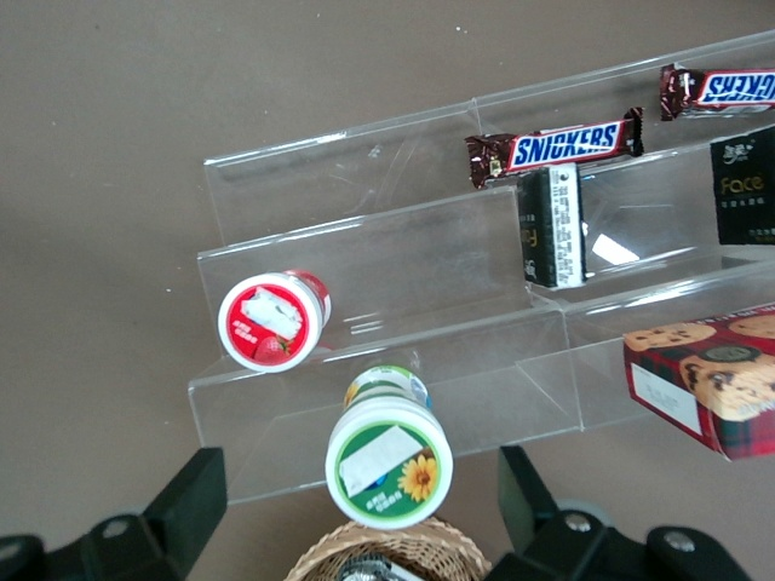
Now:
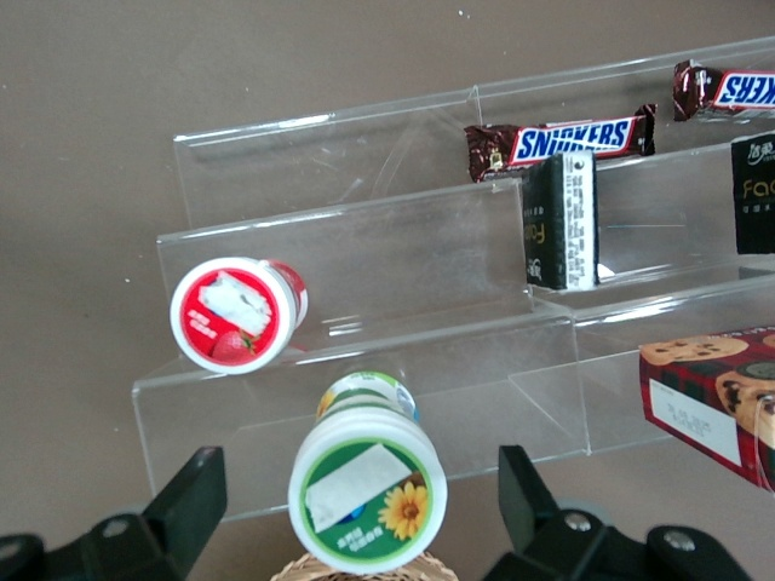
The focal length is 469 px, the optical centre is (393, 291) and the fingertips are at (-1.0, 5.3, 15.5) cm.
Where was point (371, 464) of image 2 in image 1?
[390, 442]
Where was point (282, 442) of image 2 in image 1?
[316, 427]
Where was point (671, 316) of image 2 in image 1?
[654, 306]
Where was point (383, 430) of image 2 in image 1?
[399, 414]
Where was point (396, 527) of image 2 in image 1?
[412, 491]
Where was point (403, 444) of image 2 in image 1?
[416, 426]
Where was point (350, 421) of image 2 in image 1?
[372, 408]
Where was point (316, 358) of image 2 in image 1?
[341, 356]
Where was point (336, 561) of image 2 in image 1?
[365, 519]
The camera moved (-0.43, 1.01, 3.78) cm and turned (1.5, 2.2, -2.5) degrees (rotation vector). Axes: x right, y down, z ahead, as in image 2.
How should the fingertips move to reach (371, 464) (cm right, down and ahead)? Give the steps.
Same point in image 1: (390, 442)
Lens distortion: small, but the shift is too small to rely on once the turn is undone
Depth by eye ~ 15.7 cm
Right of the camera = (x - centre x) * depth / focal length = (371 - 393) * 15.7 / 469 = -0.7 cm
Down from the camera = (y - centre y) * depth / focal length = (464 - 291) * 15.7 / 469 = 5.8 cm
Offset = (right, down, depth) - fingertips = (-0.7, 5.8, 15.7) - (-1.0, 5.3, 15.5) = (0.3, 0.5, 0.2) cm
Would closing now pinch that exact spot? yes
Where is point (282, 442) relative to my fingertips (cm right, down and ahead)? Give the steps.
Same point in image 1: (316, 427)
Lens distortion: small
Corrected for the turn = (316, 427) rotated by (-1.5, -2.2, 2.5) degrees = (290, 438)
Parallax in x = 290 - 282 = 8 px, too small to triangulate
Depth by eye ~ 24.2 cm
Right of the camera = (x - centre x) * depth / focal length = (282 - 393) * 24.2 / 469 = -5.7 cm
Down from the camera = (y - centre y) * depth / focal length = (442 - 291) * 24.2 / 469 = 7.8 cm
Offset = (right, down, depth) - fingertips = (-5.7, 7.8, 24.2) - (-1.0, 5.3, 15.5) = (-4.7, 2.5, 8.7) cm
Would closing now pinch that exact spot? no
